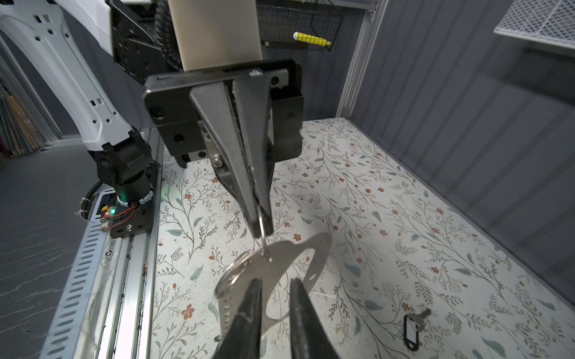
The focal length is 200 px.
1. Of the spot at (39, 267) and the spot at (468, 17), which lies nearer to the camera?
the spot at (39, 267)
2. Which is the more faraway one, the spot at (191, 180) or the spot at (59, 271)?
the spot at (191, 180)
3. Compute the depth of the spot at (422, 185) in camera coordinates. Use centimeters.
59.1 cm
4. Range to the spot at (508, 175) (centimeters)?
45.7 cm
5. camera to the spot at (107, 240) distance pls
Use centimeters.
38.7 cm
